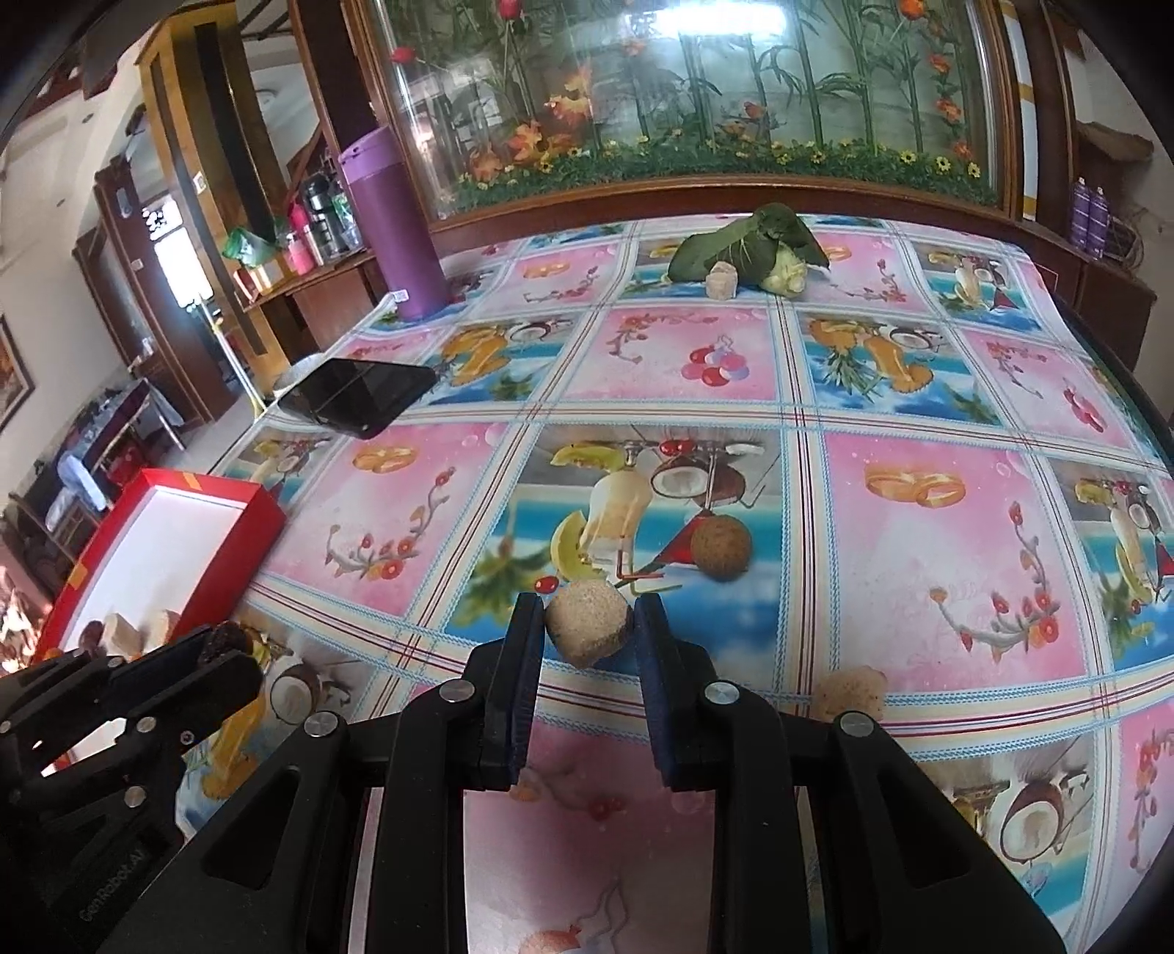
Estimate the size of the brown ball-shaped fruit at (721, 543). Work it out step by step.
Real size ~ 2.3 cm
Edges: (721, 515), (721, 580)
Size in pixels = 580 - 515 = 65 px
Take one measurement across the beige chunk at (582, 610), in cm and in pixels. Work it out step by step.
Real size ~ 2.3 cm
Edges: (567, 584), (608, 655)
Size in pixels = sqrt((608 - 567)**2 + (655 - 584)**2) = 82 px
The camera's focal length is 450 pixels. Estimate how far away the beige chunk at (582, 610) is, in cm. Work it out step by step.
Depth = focal length * real size / size in pixels = 450 * 2.3 / 82 = 12.6 cm
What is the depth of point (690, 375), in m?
0.25
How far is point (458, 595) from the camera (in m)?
0.18
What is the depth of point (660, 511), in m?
0.19
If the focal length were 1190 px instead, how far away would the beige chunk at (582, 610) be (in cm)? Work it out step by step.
Depth = focal length * real size / size in pixels = 1190 * 2.3 / 82 = 33.4 cm
